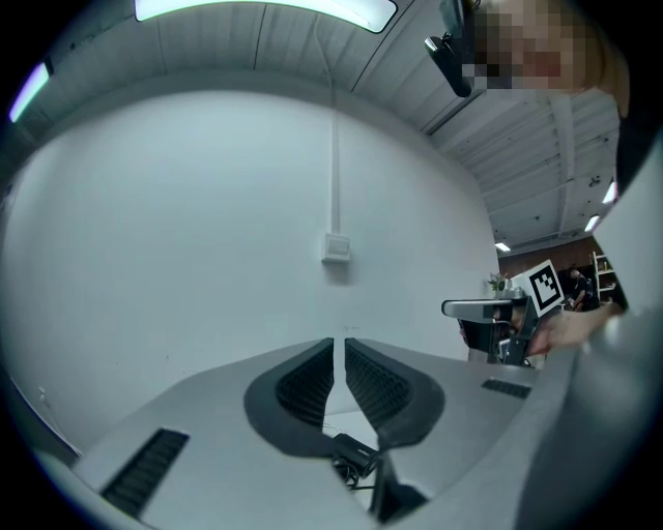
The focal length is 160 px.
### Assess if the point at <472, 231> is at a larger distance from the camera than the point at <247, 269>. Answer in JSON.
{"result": true}

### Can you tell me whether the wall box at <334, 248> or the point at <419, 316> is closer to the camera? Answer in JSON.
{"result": "wall box at <334, 248>"}

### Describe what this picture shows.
A fisheye view from a gripper with two dark fingers faces a plain white wall in an indoor space, with a person partly visible at the right and another in the background.

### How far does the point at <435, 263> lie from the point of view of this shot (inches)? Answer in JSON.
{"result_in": 29.3}

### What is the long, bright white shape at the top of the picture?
It is a ceiling light.

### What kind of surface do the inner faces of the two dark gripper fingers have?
They have a dark, textured surface with a fine grid-like pattern.

